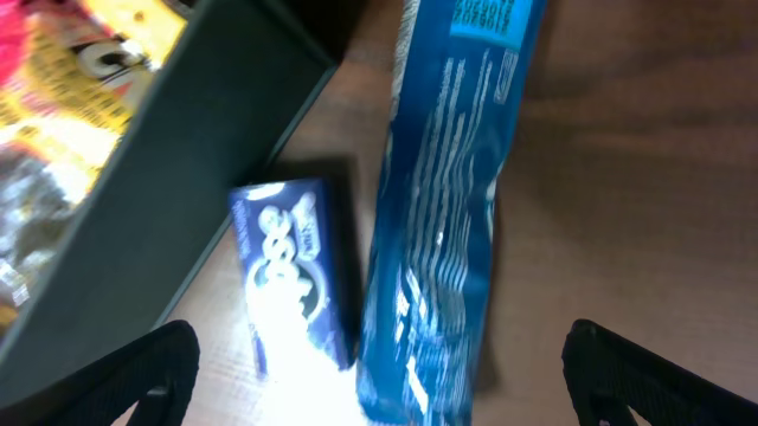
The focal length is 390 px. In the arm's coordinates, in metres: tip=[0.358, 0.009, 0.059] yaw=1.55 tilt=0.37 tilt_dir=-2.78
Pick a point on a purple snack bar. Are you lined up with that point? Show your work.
Purple snack bar: pixel (280, 211)
Going straight down, the gripper lands at: (388, 313)
Gap right in the picture ~ -0.043 m
Gap up in the picture ~ 0.031 m
Picture right, in the arm's axes = (cos(yaw), sin(yaw)) = (cos(1.55), sin(1.55)) = (0.021, 1.000)
Picture up, in the arm's axes = (-sin(yaw), cos(yaw)) = (-1.000, 0.021)
Move = gap right * picture right + gap up * picture up = -0.043 * (0.021, 1.000) + 0.031 * (-1.000, 0.021) = (-0.032, -0.042) m
New position = tip + move = (0.358, 0.009) + (-0.032, -0.042) = (0.326, -0.033) m
Length of the move = sqrt((-0.032)**2 + (-0.042)**2) = 0.053 m
Lined up (within 0.02 m)? 0.053 >= 0.02, so no
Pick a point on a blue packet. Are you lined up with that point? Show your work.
Blue packet: pixel (467, 39)
Going straight down, the gripper lands at: (388, 313)
Gap right in the picture ~ 0.022 m
Gap up in the picture ~ 0.081 m
Picture right, in the arm's axes = (cos(yaw), sin(yaw)) = (cos(1.55), sin(1.55)) = (0.021, 1.000)
Picture up, in the arm's axes = (-sin(yaw), cos(yaw)) = (-1.000, 0.021)
Move = gap right * picture right + gap up * picture up = 0.022 * (0.021, 1.000) + 0.081 * (-1.000, 0.021) = (-0.081, 0.024) m
New position = tip + move = (0.358, 0.009) + (-0.081, 0.024) = (0.277, 0.033) m
Length of the move = sqrt((-0.081)**2 + 0.024**2) = 0.084 m
Lined up (within 0.02 m)? 0.084 >= 0.02, so no
